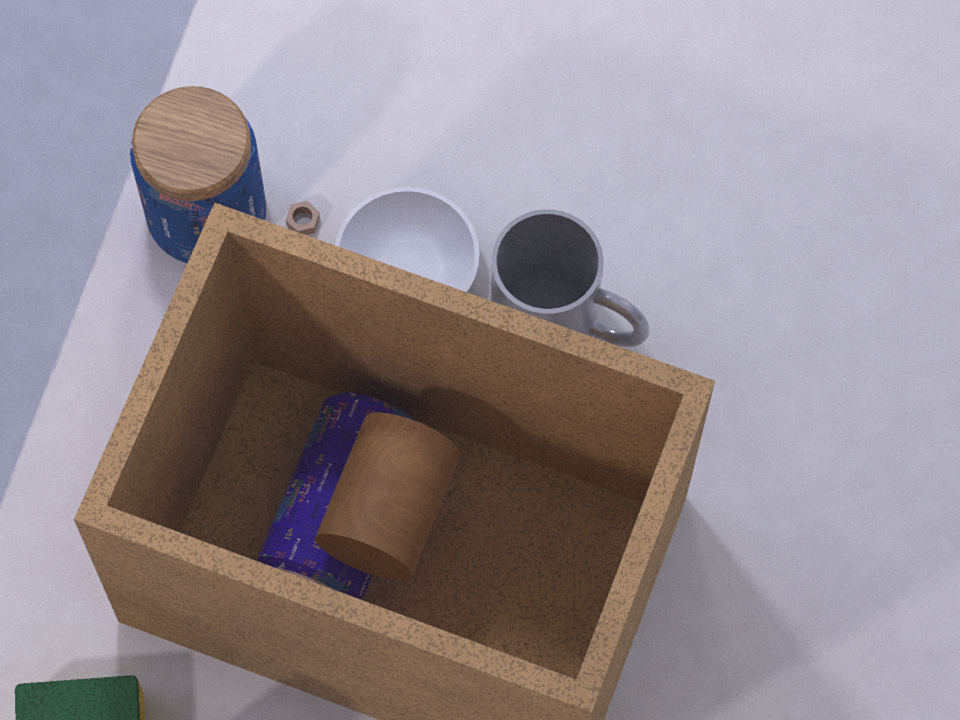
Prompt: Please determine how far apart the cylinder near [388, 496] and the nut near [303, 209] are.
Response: ~0.27 meters

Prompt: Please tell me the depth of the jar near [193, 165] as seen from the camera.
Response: ~1.77 meters

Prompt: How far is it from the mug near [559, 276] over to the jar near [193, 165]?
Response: ~0.25 meters

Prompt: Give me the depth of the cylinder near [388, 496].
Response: ~1.69 meters

